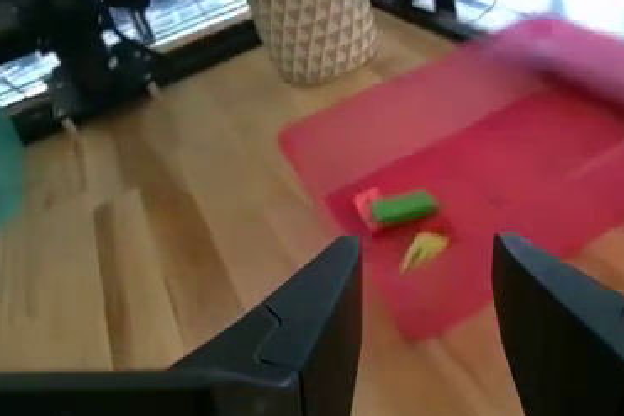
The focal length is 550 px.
How far ahead, along the approach direction, is the erasers near column 397, row 209 from the gripper fingers?
=> 10.1 inches
